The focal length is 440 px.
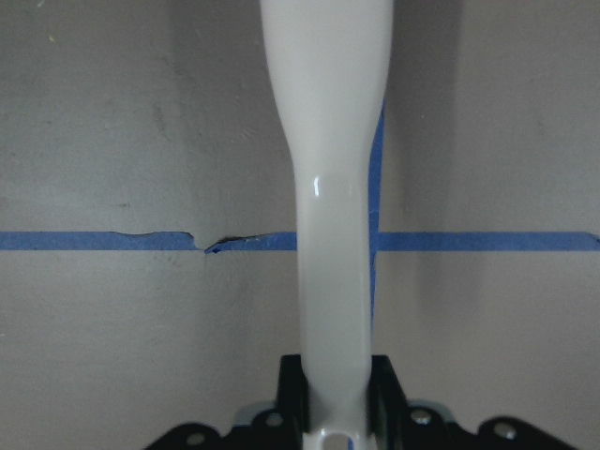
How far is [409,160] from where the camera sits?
0.192m

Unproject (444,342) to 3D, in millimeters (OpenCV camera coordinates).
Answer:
(75, 61, 228)

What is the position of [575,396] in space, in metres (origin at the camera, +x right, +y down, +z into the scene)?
(0.151, 0.093, 0.238)

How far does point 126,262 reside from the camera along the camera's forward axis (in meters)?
0.217

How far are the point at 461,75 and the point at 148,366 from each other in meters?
0.214

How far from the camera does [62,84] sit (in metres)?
0.185

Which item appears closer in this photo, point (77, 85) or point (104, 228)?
point (77, 85)

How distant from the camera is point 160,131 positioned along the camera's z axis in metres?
0.191

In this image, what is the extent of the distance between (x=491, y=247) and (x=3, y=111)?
230 mm

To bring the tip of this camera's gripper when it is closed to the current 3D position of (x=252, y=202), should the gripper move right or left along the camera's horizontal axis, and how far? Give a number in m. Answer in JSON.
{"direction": "left", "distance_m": 0.035}

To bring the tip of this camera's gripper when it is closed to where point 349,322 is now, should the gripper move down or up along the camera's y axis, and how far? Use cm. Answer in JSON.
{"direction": "up", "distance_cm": 2.6}

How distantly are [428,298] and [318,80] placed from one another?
13.0cm

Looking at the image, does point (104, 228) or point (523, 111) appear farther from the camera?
point (104, 228)

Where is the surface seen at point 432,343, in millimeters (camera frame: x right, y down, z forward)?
(69, 61, 228)

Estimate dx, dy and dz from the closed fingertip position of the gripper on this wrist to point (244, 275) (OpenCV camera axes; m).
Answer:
(-0.041, -0.034, 0.056)

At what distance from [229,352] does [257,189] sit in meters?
0.094

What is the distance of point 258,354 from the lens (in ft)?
0.771

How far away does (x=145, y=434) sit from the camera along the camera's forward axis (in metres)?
0.261

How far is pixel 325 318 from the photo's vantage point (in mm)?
146

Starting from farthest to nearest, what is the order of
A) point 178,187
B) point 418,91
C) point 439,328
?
1. point 439,328
2. point 178,187
3. point 418,91

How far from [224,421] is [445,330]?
13.7cm

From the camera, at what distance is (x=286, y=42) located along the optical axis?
0.452 ft

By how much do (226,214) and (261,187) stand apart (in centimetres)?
2.2

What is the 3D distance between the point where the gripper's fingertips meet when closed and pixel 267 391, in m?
0.096

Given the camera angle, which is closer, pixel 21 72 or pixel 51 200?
pixel 21 72

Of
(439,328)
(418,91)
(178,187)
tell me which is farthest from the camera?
(439,328)

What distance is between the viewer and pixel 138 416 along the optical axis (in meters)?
0.255
